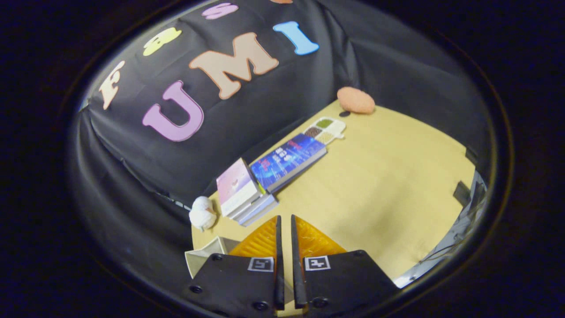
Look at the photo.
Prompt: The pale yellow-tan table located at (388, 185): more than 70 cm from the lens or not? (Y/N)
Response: N.

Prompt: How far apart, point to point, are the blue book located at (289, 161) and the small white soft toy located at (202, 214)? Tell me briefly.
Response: Estimated: 43.1 cm.

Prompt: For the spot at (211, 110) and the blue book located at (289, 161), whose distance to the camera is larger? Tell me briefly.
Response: I'd go with the spot at (211, 110).

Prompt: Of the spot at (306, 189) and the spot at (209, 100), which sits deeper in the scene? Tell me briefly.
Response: I think the spot at (209, 100).

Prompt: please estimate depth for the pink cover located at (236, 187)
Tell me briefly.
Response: Its depth is about 47.6 cm.

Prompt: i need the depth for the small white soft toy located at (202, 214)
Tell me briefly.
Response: Estimated at 48.7 cm.

